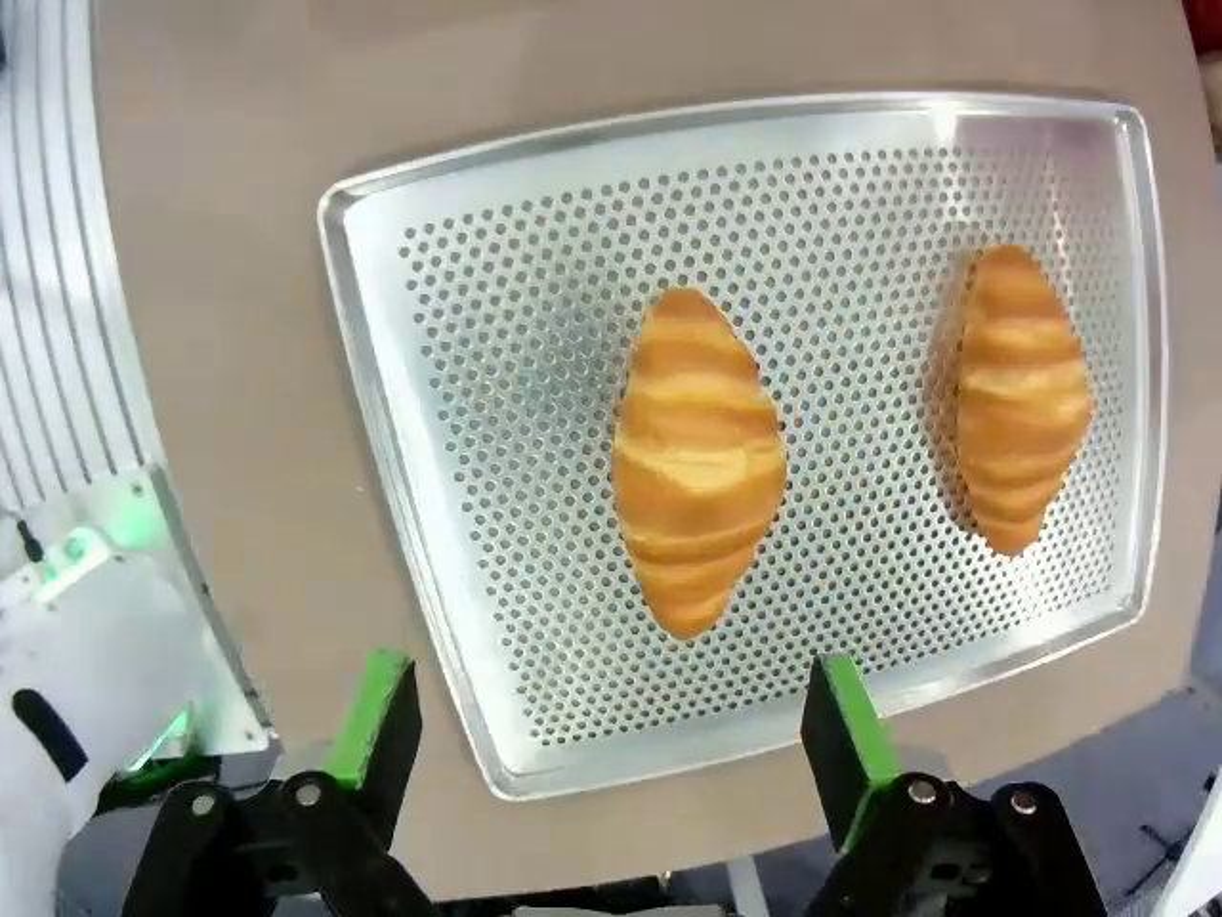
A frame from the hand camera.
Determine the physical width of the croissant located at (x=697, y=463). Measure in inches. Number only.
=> 2.6
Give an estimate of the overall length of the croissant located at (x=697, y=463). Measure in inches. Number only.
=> 5.5
